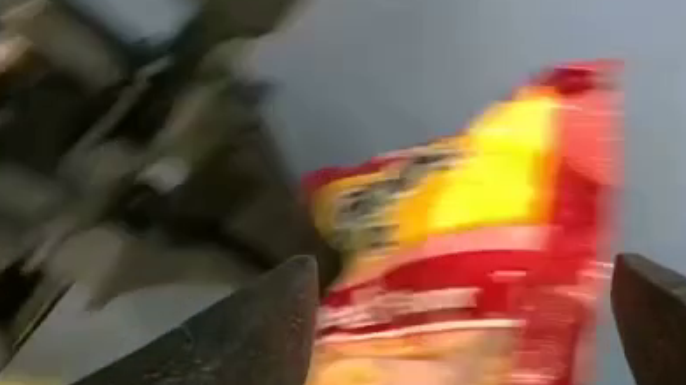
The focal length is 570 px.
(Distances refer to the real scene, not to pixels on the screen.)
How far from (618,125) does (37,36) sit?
0.166m

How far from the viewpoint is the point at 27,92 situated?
0.455ft

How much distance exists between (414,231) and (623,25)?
0.112 meters

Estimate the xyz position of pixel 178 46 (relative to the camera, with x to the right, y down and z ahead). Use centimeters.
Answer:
(-4.4, -4.0, 16.5)

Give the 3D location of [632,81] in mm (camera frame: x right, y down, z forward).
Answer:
(97, -37, 180)

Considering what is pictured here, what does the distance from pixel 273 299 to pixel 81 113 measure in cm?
9.1

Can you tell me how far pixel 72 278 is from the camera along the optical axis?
0.175 meters

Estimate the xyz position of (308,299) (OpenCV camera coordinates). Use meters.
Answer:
(-0.006, 0.019, 0.103)

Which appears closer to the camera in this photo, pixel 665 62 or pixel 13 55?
pixel 13 55

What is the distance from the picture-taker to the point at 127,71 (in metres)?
0.159

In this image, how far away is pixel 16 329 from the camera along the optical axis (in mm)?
185

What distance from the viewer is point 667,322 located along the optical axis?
8.0 cm

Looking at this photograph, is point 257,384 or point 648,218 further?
point 648,218

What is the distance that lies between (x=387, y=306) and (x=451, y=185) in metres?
0.034

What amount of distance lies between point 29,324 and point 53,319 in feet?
0.308

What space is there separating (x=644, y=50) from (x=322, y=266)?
0.130m

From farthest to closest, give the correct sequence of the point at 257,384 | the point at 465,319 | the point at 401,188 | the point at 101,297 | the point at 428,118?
the point at 428,118
the point at 101,297
the point at 401,188
the point at 465,319
the point at 257,384

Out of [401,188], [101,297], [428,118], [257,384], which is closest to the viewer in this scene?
[257,384]

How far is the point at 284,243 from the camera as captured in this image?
0.618 feet

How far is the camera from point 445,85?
8.36 inches

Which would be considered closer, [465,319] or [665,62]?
[465,319]

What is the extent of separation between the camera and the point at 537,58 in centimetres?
19.8

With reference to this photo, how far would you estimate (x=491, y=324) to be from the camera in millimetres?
125
